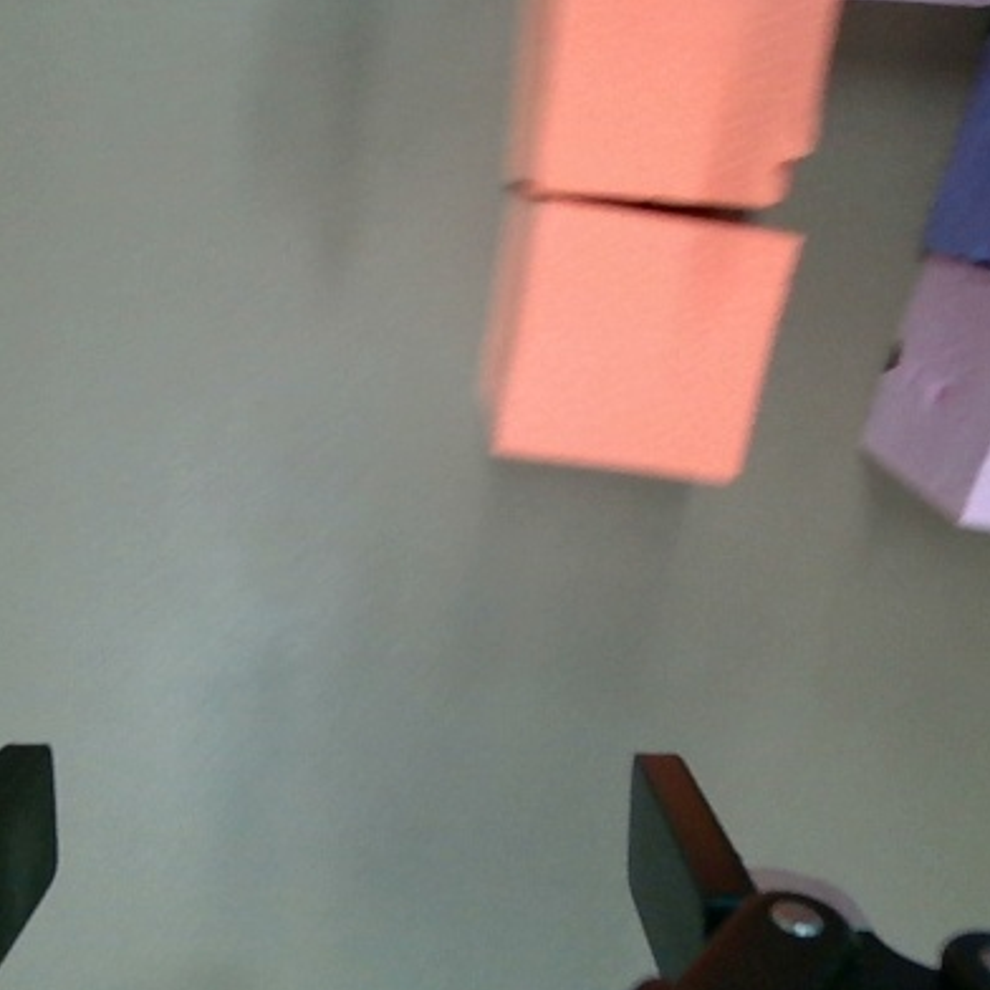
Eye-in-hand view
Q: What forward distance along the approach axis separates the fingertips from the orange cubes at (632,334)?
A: roughly 6.7 centimetres
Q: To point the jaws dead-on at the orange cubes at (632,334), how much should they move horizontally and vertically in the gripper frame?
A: right: 6.2 centimetres, up: 8.0 centimetres
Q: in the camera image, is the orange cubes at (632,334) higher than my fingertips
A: yes
